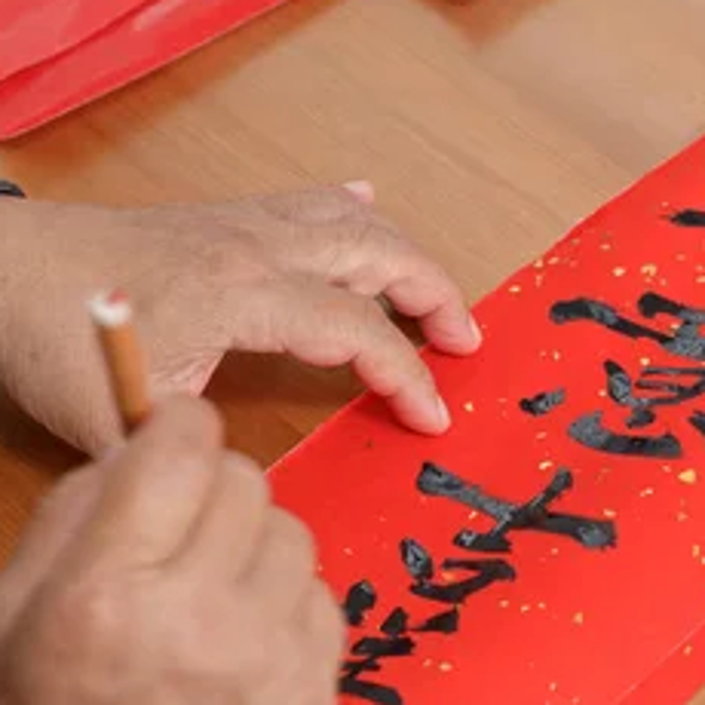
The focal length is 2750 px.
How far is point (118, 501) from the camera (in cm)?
88.6
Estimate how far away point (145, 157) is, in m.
1.197
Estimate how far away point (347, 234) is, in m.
1.098
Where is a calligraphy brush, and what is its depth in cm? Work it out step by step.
Location: (124, 357)
Opposite edges: (108, 292), (136, 427)
Apparent size = sqrt((136 - 108)**2 + (427 - 292)**2) = 138 px
Physical size ~ 4.1 cm
Depth = focal length * physical size / apparent size = 2750 * 4.1 / 138 = 81.7 cm
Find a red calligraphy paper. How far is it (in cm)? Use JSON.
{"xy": [623, 547], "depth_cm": 103.8}
